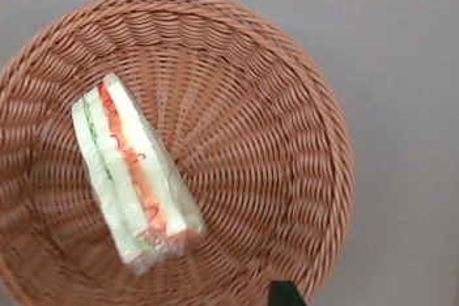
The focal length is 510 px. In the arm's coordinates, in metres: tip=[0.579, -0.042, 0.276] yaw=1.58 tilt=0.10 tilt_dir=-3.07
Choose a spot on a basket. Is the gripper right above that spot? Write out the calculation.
Basket: pixel (260, 68)
Going straight down, the gripper lands at: (141, 190)
Error right in the picture ≈ 0.092 m
Error up in the picture ≈ 0.080 m
Picture right, in the arm's axes = (cos(yaw), sin(yaw)) = (cos(1.58), sin(1.58)) = (-0.009, 1.000)
Picture up, in the arm's axes = (-sin(yaw), cos(yaw)) = (-1.000, -0.009)
Move = error right × picture right + error up × picture up = 0.092 × (-0.009, 1.000) + 0.080 × (-1.000, -0.009) = (-0.081, 0.091) m
New position = tip + move = (0.579, -0.042) + (-0.081, 0.091) = (0.498, 0.049) m
Distance to move = √((-0.081)² + 0.091²) = 0.122 m
Lined up (within 0.02 m)? 0.122 ≥ 0.02, so no
